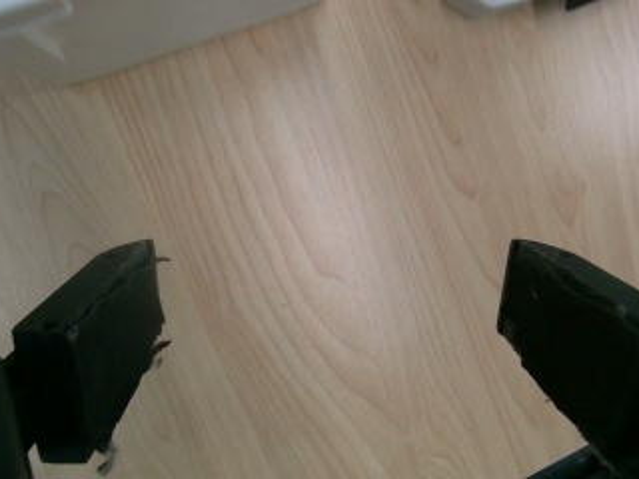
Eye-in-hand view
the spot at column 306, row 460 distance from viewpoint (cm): 27.2
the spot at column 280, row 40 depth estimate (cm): 22.6
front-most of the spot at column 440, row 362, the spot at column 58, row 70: spot at column 58, row 70
